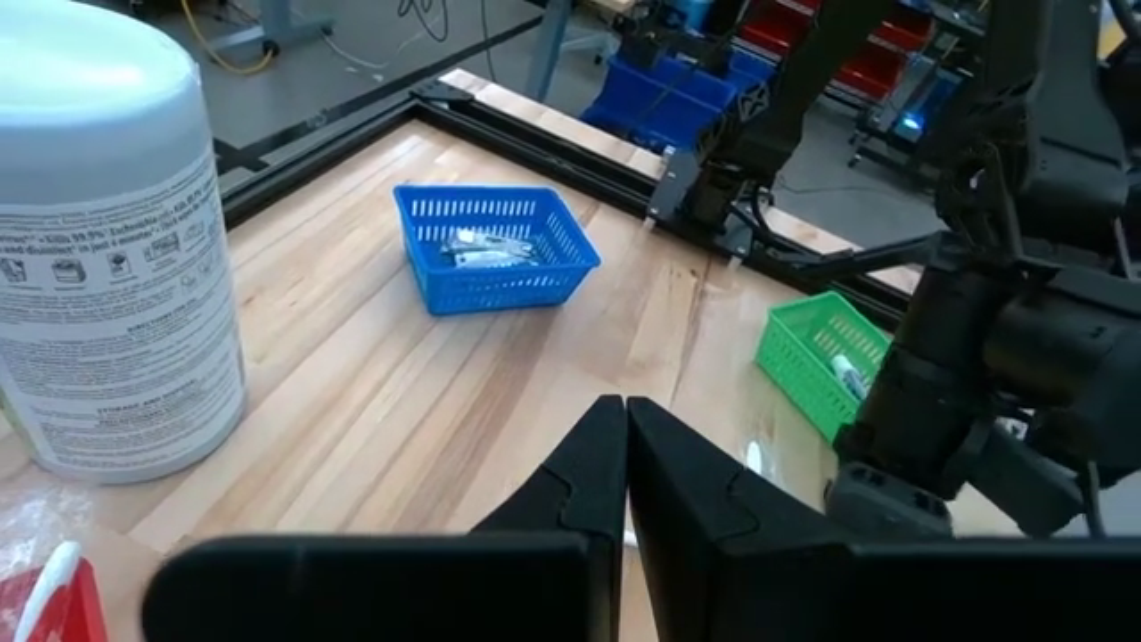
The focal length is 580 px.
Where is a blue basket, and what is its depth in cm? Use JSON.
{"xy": [521, 213], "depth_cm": 55.1}
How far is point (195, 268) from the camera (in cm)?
25.6
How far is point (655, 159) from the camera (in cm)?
79.7
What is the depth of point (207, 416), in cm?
31.4
